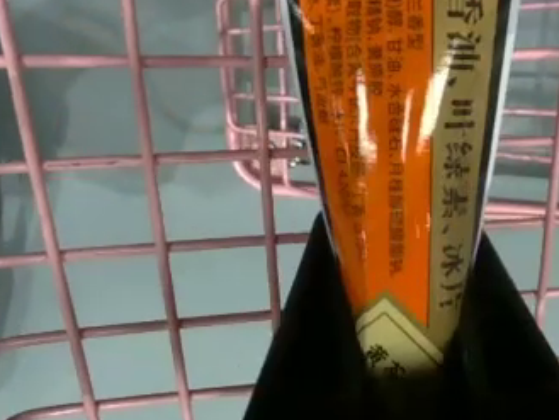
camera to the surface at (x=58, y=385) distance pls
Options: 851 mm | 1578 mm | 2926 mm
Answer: 851 mm
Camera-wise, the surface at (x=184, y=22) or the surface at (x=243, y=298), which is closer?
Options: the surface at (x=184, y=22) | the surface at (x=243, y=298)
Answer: the surface at (x=184, y=22)
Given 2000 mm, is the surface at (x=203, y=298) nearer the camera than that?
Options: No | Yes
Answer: Yes
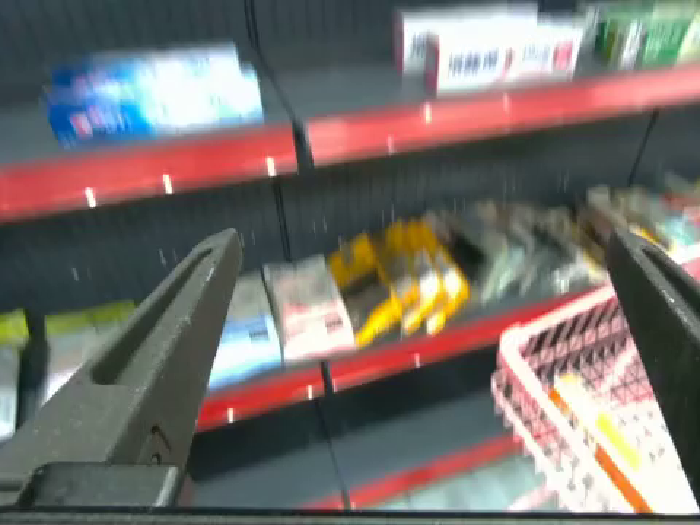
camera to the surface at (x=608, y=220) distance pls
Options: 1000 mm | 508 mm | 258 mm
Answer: 1000 mm
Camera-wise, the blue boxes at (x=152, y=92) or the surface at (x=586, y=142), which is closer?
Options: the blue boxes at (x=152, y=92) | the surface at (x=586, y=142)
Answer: the blue boxes at (x=152, y=92)
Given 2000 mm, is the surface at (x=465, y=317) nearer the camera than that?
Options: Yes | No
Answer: Yes
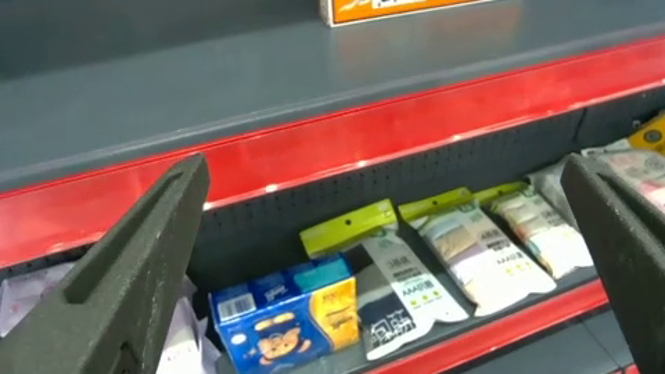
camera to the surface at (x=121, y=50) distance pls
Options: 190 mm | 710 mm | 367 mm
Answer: 367 mm
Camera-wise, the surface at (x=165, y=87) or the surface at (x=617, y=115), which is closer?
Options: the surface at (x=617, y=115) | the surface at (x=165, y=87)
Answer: the surface at (x=165, y=87)
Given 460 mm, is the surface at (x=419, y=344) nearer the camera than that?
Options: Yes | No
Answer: No
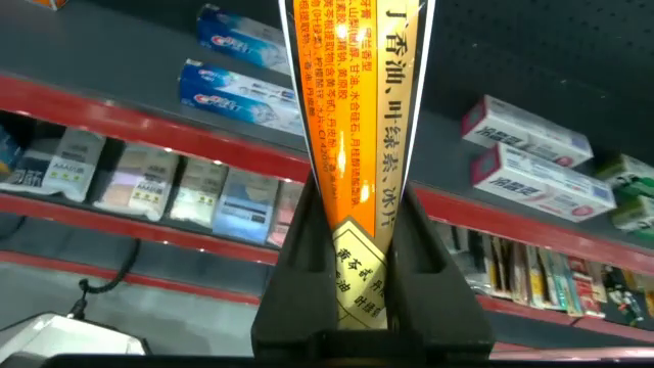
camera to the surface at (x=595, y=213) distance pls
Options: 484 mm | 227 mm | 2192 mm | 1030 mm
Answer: 484 mm
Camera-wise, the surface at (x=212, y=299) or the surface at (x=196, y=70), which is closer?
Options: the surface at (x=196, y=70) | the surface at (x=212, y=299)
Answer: the surface at (x=196, y=70)
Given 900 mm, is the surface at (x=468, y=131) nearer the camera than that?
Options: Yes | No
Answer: Yes
